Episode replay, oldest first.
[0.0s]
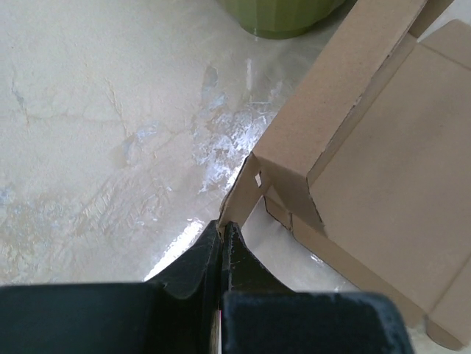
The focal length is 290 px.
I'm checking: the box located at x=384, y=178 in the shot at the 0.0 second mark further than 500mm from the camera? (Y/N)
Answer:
N
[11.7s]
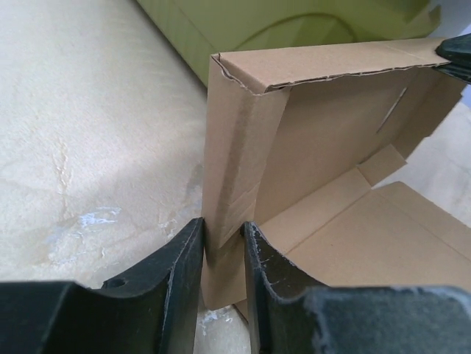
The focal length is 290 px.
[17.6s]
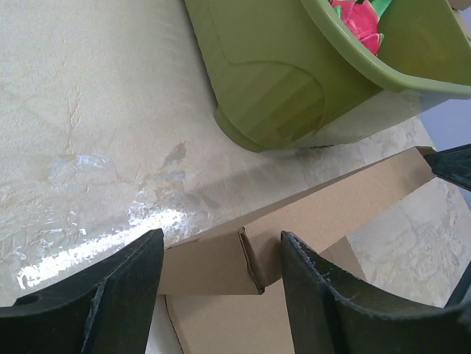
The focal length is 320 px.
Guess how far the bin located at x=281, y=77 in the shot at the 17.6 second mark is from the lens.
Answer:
248mm
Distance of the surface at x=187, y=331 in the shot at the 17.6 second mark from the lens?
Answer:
244mm
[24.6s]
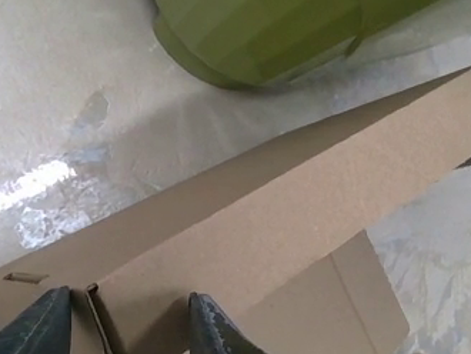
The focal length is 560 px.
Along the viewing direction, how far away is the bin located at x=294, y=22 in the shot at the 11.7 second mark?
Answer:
169mm
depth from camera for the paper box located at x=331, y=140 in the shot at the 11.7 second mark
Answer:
207mm
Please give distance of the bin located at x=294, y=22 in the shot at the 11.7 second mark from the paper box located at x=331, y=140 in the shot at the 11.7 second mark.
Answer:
82mm
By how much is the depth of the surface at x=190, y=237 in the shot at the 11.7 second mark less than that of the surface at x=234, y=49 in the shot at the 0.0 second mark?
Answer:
152mm
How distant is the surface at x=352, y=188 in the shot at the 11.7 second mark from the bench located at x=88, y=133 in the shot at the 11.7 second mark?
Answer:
232mm
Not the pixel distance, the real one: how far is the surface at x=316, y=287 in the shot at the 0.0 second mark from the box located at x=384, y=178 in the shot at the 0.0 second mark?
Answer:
110mm
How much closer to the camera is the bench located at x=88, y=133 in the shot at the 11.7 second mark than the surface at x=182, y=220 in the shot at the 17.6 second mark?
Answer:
65mm
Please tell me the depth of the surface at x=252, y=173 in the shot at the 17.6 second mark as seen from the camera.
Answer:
339mm
